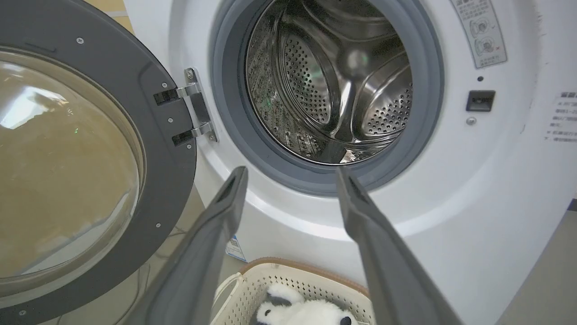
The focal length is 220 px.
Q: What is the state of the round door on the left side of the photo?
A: The round door is open.
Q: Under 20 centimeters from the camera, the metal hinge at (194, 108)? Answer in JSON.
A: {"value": false}
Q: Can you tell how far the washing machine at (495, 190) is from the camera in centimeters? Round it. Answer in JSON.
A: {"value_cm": 24}
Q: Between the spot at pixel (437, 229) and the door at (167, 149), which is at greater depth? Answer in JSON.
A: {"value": "door at (167, 149)"}
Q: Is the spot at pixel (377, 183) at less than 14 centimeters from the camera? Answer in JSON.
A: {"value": false}
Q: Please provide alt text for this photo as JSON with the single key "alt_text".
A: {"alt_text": "Two dark gripper fingers in front of a white front-loading washing machine, with a basket holding a black and white fluffy item below."}
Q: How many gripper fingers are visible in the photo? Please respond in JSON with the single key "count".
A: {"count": 2}
